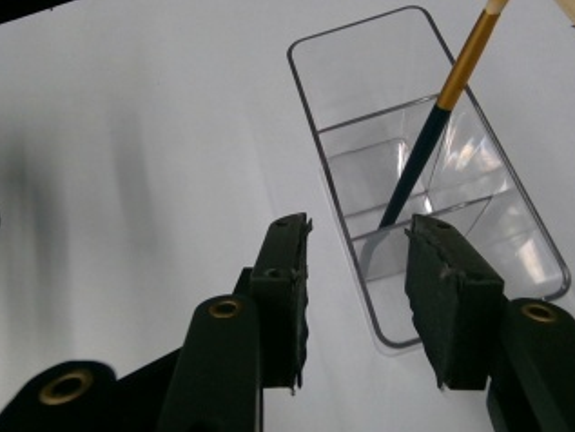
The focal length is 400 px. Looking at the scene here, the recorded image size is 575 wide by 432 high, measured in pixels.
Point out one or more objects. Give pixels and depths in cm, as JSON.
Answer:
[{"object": "box", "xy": [516, 193], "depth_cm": 12.8}, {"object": "stick", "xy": [428, 149], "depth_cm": 15.9}]

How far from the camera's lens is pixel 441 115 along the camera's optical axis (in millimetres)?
148

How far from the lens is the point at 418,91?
188mm

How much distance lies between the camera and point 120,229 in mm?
270

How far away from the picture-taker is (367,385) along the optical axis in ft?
0.665

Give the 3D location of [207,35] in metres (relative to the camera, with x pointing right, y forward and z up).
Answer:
(-0.064, 0.322, 0.145)

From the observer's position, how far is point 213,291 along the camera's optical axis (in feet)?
0.788

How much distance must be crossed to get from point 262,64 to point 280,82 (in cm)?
2.4

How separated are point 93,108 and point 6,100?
0.261ft

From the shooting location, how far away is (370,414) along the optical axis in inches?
7.76

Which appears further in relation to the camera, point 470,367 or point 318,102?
point 318,102

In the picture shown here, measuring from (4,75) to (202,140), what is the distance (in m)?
0.195

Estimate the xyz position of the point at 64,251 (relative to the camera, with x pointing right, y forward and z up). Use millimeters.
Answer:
(-147, 273, -23)

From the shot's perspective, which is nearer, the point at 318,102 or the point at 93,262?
the point at 318,102

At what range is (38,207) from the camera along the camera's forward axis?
0.290m

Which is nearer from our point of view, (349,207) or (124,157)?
(349,207)

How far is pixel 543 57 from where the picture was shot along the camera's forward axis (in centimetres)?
25.8

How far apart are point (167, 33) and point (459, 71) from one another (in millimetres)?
269
